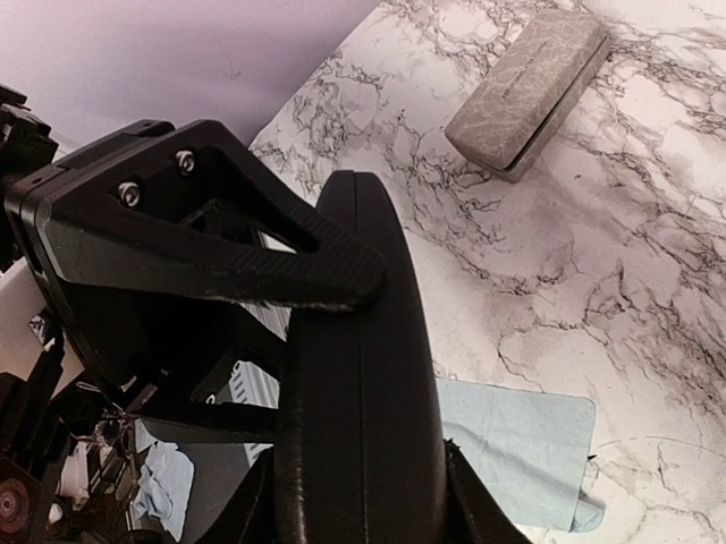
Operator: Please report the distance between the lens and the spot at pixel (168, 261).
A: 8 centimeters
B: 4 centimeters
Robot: A: 8 centimeters
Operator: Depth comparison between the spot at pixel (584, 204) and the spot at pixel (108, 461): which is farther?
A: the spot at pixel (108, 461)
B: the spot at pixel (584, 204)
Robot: A: the spot at pixel (108, 461)
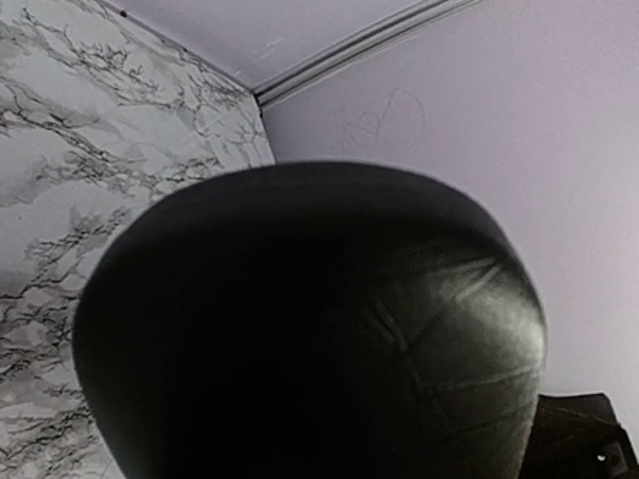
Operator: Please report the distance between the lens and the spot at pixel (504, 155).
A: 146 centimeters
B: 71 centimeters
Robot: B: 71 centimeters
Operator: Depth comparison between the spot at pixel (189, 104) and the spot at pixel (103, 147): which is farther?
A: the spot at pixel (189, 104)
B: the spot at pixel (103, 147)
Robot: A: the spot at pixel (189, 104)
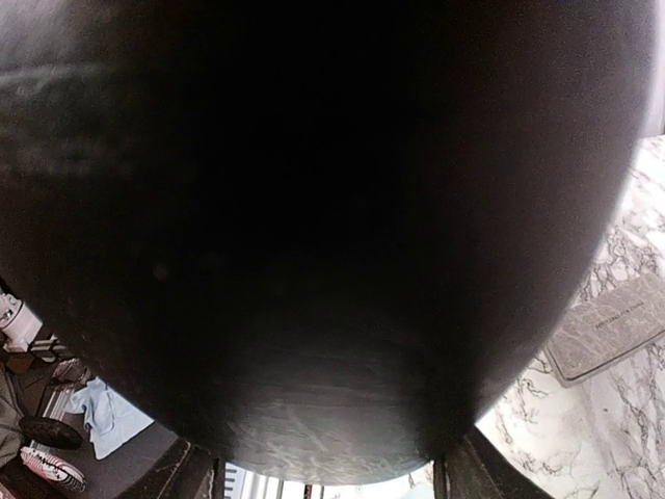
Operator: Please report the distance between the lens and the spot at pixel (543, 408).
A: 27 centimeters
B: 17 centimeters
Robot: A: 27 centimeters
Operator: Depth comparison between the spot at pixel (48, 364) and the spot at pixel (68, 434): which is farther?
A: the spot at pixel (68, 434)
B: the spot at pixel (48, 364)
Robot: B: the spot at pixel (48, 364)
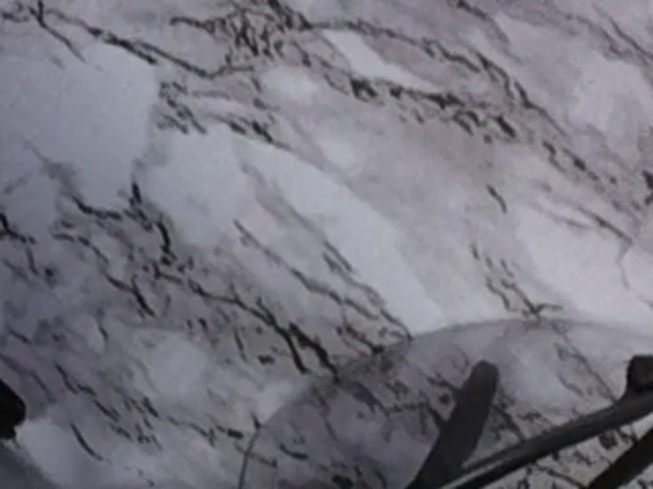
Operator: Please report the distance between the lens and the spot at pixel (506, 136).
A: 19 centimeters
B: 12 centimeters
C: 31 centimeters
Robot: B: 12 centimeters
